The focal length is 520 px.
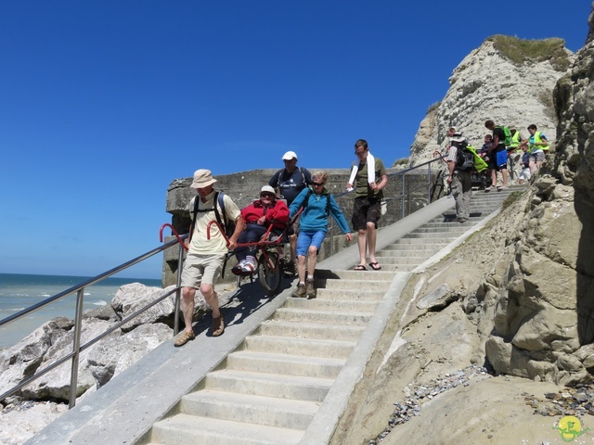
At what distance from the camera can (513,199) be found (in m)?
7.54

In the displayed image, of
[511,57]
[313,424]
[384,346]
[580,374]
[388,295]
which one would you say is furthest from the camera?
[511,57]

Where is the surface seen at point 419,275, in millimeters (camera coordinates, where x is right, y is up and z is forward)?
(1369, -599, 5820)

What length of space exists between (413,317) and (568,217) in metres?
1.86

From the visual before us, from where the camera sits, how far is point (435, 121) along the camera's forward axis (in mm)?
26328

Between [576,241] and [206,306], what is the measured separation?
16.2 ft

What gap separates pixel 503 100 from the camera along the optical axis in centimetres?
2120

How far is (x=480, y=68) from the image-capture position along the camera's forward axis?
23.6 metres

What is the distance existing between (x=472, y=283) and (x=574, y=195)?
1.63 m

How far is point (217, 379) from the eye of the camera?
4.50m

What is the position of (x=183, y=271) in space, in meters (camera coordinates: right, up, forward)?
(-1.14, -0.49, 5.19)

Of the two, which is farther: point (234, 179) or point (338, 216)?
point (234, 179)

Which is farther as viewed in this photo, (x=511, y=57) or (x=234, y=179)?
(x=511, y=57)

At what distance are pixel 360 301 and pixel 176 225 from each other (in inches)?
261

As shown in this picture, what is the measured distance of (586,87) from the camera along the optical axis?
3037 mm

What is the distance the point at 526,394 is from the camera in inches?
113

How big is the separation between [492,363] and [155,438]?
249 cm

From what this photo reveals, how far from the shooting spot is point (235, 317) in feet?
18.8

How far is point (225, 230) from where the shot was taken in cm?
538

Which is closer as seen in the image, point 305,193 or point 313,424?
point 313,424

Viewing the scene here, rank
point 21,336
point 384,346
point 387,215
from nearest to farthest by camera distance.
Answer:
point 384,346, point 387,215, point 21,336

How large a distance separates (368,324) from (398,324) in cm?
28

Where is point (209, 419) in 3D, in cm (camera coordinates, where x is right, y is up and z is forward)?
(-69, -155, 408)
